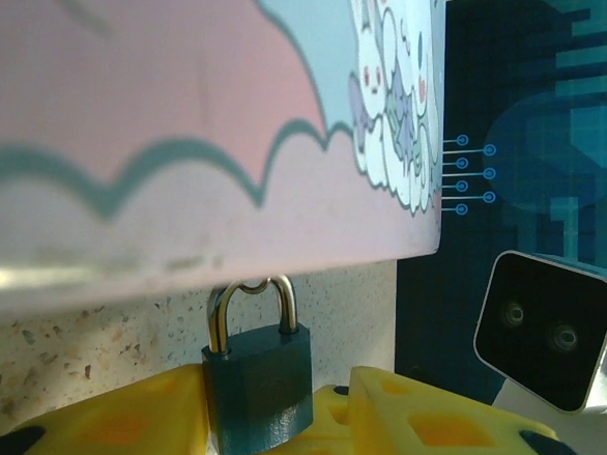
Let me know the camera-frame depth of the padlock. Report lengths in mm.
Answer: The z-distance from the camera to the padlock is 86 millimetres.
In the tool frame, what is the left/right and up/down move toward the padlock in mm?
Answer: For the TCP to aim directly at the padlock, the required in-plane correction is 5 millimetres left and 9 millimetres up.
